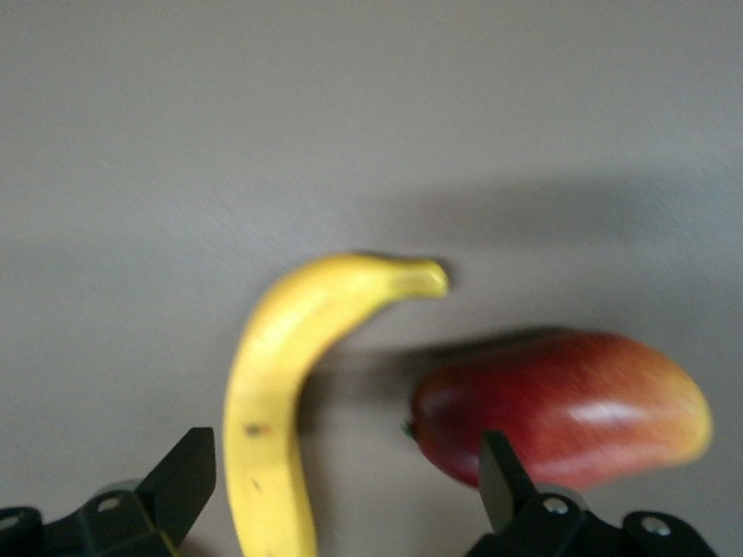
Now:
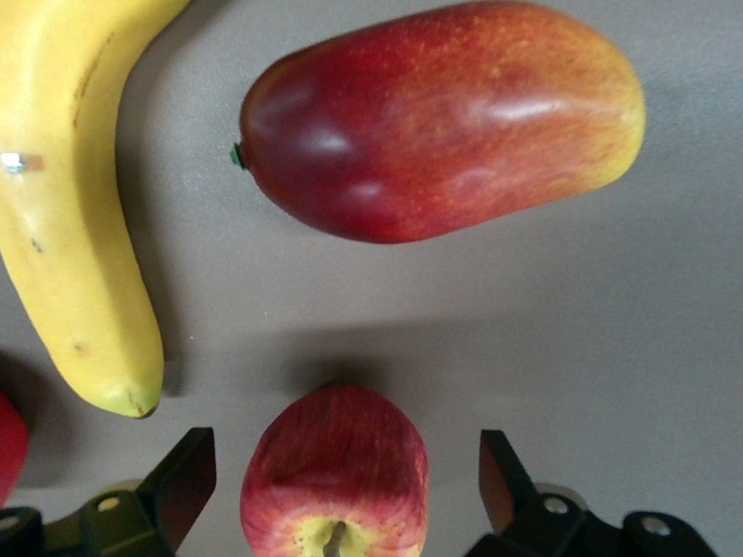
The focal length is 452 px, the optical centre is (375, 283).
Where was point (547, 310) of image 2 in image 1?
hidden
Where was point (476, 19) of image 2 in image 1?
[582, 354]
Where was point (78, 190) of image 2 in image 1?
[286, 443]
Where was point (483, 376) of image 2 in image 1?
out of view
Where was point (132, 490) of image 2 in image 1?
on the gripper
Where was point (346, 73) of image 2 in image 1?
[497, 394]
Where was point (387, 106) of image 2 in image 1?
[527, 418]
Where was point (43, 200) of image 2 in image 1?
[265, 453]
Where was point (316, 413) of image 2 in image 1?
out of view
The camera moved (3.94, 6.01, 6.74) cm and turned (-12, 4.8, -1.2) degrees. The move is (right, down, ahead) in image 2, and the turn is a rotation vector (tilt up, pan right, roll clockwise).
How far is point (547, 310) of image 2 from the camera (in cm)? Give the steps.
In image 1: hidden, so can't triangulate
Estimated depth: about 18.6 cm
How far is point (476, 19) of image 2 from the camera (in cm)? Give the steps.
In image 1: (582, 354)
Lens distortion: small
With the camera's turn undone = (582, 354) rotated by (12, -4.8, 1.2) degrees = (535, 262)
Shift in y = 262 - 19 = 243 px
Pixels from centre = 262 - 283 = -21 px
Depth = (focal length * move down - pixels from centre * move ahead) / shift = (452 * 6.01 - (-21) * 6.74) / 243 = (2716.52 - (-141.54)) / 243 = 2858.06 / 243 = 11.8 cm
